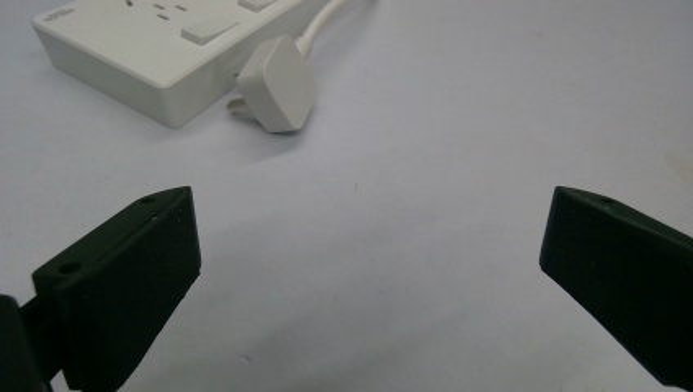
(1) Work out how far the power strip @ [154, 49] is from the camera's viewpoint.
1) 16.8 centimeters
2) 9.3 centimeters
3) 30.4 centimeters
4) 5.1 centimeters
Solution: 1
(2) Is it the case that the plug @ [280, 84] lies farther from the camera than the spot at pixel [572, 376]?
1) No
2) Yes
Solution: 2
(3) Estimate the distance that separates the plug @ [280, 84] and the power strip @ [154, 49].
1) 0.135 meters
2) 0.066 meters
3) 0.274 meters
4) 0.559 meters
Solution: 2
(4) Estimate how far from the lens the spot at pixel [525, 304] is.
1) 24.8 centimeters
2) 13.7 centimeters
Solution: 2
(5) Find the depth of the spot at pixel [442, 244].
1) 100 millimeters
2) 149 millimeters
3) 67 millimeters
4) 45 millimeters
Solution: 2
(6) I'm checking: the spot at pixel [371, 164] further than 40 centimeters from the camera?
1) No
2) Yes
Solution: 1
